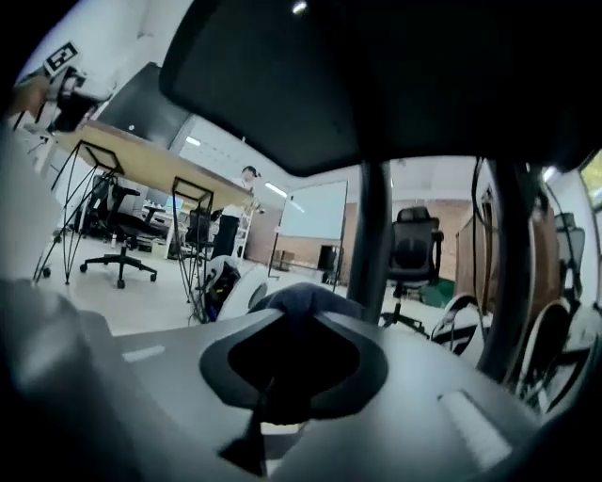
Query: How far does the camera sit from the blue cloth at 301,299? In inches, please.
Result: I'd estimate 3.9 in.
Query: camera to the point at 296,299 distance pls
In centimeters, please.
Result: Roughly 10.0 cm.
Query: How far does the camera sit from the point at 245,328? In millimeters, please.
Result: 66 mm, roughly.
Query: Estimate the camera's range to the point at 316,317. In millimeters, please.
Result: Its depth is about 92 mm.
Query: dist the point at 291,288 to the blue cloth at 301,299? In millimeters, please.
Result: About 12 mm.
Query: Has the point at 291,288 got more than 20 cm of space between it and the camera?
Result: Nope.
